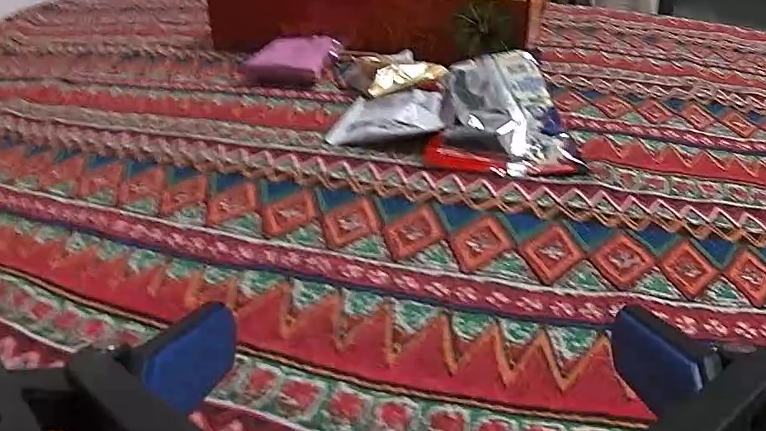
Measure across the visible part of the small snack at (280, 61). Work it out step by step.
Physical size ≈ 7.4 cm
Opposite edges: (244, 61), (328, 61)
Size in the image = 328 − 244 = 84 px
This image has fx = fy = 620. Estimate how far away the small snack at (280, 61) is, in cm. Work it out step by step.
Depth = focal length × physical size / size in the image = 620 × 7.4 / 84 = 54.6 cm
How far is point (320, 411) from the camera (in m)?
0.212
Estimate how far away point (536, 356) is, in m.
0.237
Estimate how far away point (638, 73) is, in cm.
55.2
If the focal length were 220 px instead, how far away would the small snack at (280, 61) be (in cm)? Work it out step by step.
Depth = focal length × physical size / size in the image = 220 × 7.4 / 84 = 19.4 cm
